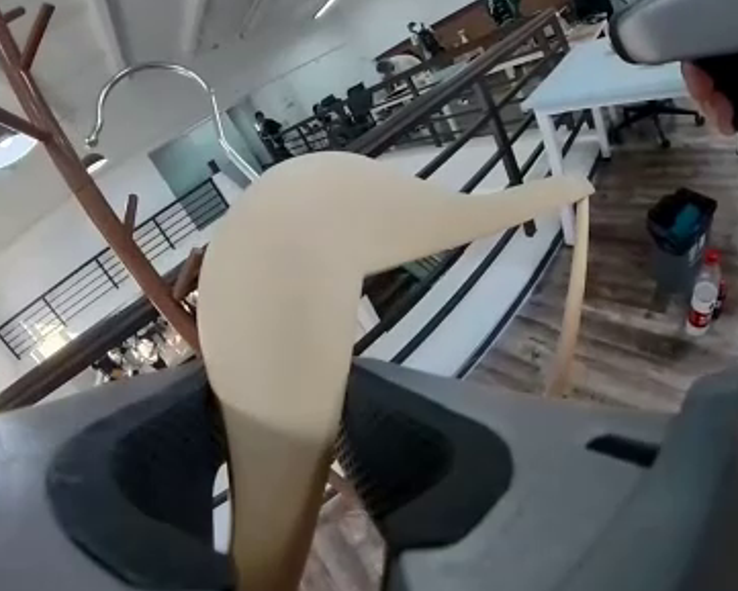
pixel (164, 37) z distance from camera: 3.3 metres
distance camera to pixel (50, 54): 1.8 metres
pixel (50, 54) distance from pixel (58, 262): 4.1 metres
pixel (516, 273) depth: 1.7 metres
